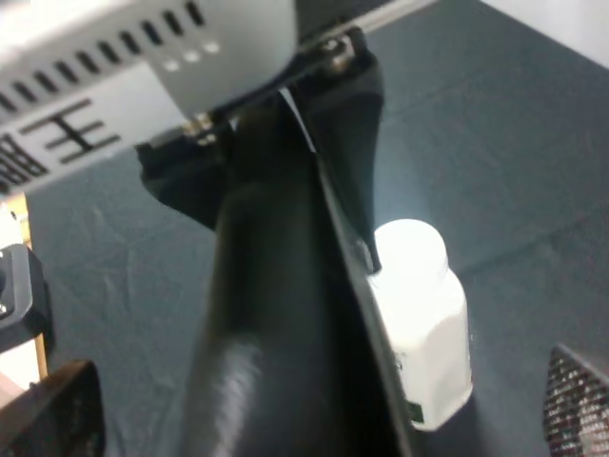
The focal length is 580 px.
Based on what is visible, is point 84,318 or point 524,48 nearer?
point 84,318

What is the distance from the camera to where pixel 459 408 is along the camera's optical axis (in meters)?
0.387

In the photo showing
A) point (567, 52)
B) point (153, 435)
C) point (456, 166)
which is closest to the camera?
point (153, 435)

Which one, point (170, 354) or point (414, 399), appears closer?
point (414, 399)

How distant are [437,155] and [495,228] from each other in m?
0.105

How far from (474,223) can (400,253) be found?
0.215m

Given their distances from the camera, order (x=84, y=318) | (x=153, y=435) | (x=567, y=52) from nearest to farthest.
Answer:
1. (x=153, y=435)
2. (x=84, y=318)
3. (x=567, y=52)

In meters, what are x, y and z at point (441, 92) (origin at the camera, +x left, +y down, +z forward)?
(-0.144, -0.146, 0.622)

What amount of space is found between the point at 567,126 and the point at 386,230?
13.01 inches

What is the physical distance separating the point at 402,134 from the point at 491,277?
0.636ft

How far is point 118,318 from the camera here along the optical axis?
0.489 meters

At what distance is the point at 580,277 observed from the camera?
0.440 m

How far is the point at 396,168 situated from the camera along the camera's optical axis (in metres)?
0.555

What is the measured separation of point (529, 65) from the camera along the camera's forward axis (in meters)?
0.629

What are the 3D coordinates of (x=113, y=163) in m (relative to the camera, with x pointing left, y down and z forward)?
(0.209, -0.072, 0.634)

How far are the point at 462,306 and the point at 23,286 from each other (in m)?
0.358

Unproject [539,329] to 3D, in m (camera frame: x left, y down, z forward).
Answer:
(-0.166, 0.072, 0.416)

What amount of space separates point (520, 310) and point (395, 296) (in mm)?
171

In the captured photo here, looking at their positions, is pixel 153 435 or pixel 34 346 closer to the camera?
pixel 153 435

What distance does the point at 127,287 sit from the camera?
511 mm

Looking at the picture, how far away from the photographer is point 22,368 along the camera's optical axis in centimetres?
46.4

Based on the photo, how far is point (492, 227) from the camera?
48.7 cm

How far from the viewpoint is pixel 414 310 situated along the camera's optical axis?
30.3 centimetres
